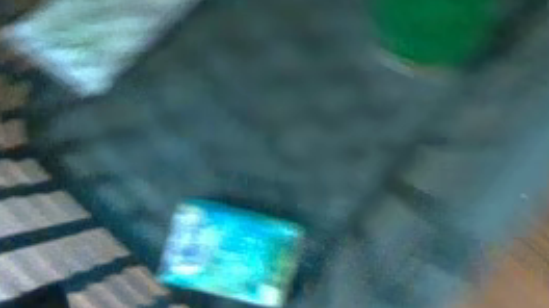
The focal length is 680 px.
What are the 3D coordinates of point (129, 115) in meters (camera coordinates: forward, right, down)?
(0.484, -0.094, -0.027)

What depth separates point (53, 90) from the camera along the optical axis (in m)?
0.490

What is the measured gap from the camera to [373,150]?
45.1 centimetres

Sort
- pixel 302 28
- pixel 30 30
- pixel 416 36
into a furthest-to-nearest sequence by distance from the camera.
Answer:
1. pixel 302 28
2. pixel 30 30
3. pixel 416 36

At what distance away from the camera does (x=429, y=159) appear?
16.29 inches

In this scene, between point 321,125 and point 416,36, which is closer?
point 416,36

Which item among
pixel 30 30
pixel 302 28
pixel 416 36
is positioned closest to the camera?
pixel 416 36

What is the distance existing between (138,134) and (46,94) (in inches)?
2.60

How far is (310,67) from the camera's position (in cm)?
46.2

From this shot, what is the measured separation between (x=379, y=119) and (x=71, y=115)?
207mm

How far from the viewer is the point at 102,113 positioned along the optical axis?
487 millimetres

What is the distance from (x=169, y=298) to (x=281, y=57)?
6.63 inches

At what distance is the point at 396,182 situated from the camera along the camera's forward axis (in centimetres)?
44.5

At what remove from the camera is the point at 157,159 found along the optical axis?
0.479 metres

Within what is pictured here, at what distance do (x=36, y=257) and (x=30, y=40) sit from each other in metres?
0.133

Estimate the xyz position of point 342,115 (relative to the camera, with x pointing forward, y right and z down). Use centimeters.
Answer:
(45.6, 4.6, -2.6)

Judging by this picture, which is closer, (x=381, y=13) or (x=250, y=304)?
(x=381, y=13)

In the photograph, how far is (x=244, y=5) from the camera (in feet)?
1.554

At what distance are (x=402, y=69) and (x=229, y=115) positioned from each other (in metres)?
0.120

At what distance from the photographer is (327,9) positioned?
0.462 metres

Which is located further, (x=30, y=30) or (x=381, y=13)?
(x=30, y=30)

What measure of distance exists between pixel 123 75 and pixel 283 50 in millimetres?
110

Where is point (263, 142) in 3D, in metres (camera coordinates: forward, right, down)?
(0.465, -0.006, -0.008)
